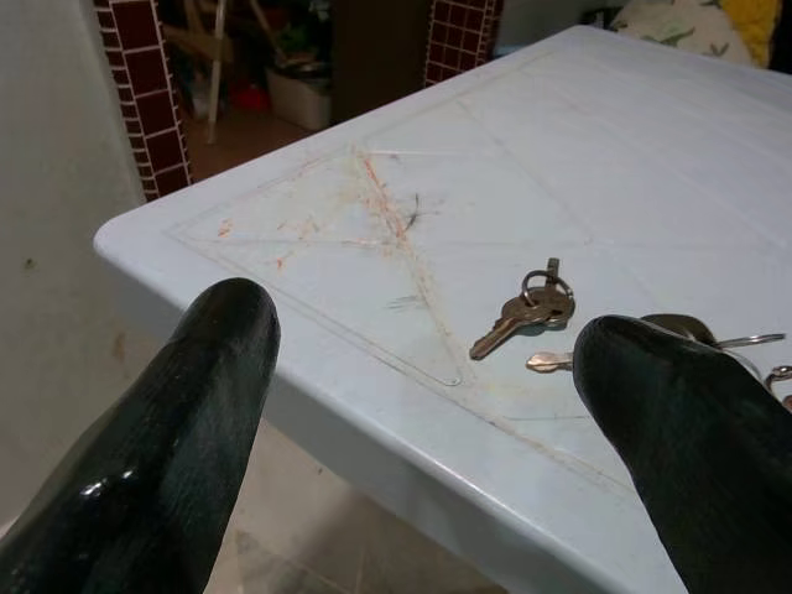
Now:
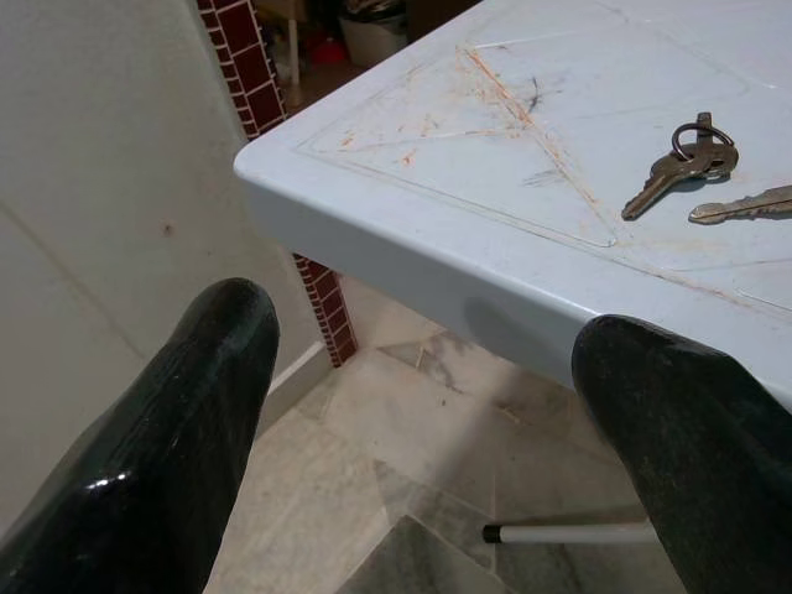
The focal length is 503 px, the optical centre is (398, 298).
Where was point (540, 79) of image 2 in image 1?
[421, 197]
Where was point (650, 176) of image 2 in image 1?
[500, 316]
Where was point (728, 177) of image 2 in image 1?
[564, 326]
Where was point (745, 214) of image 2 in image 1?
[572, 367]
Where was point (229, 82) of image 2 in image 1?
[128, 122]
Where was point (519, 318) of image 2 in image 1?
[359, 451]
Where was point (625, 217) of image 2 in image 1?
[472, 356]
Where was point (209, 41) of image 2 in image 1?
[112, 79]
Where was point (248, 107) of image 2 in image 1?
[145, 149]
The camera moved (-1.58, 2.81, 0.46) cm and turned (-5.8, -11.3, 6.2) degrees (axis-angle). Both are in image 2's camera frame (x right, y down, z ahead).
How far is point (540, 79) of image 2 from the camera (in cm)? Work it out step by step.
Same point in image 1: (421, 197)
Lens distortion: small
Without the rotation = (421, 197) rotated by (5.8, 11.3, -6.2) degrees = (510, 132)
Disparity in y = 132 - 79 = 53 px
Pixels from centre = 132 - 298 = -166 px
Depth = (focal length · move down - pixels from centre · move ahead) / disparity = (503 · 2.81 - (-166) · 0.46) / 53 = (1413.43 - (-76.36)) / 53 = 1489.79 / 53 = 28.1 cm
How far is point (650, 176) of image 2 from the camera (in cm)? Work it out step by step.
Same point in image 1: (500, 316)
Lens distortion: small
Without the rotation = (500, 316) rotated by (5.8, 11.3, -6.2) degrees = (608, 247)
Disparity in y = 247 - 176 = 71 px
Pixels from centre = 247 - 298 = -51 px
Depth = (focal length · move down - pixels from centre · move ahead) / disparity = (503 · 2.81 - (-51) · 0.46) / 71 = (1413.43 - (-23.46)) / 71 = 1436.89 / 71 = 20.2 cm
